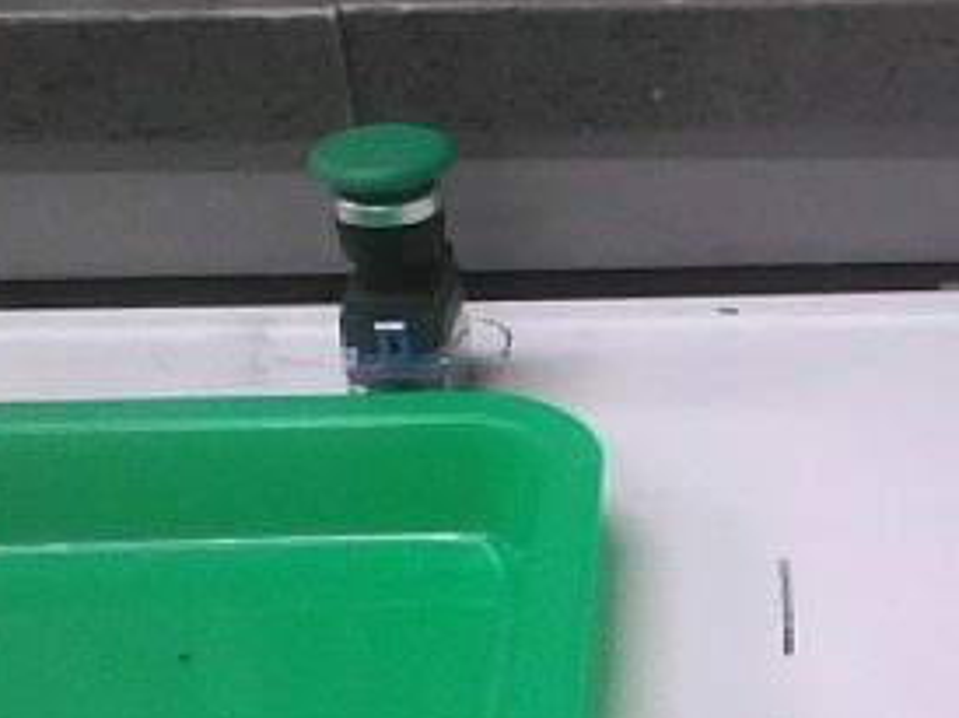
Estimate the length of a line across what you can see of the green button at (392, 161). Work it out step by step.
Actual size ~ 3.6 cm
Endpoints: (309, 161), (449, 161)
Apparent size = 449 - 309 = 140 px
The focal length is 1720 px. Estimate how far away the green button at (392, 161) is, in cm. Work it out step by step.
Distance = focal length * actual size / apparent size = 1720 * 3.6 / 140 = 44.2 cm
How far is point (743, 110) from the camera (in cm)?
50.6
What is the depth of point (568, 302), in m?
0.541
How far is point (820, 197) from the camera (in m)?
0.537
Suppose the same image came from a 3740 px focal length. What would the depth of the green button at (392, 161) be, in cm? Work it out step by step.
Distance = focal length * actual size / apparent size = 3740 * 3.6 / 140 = 96.2 cm
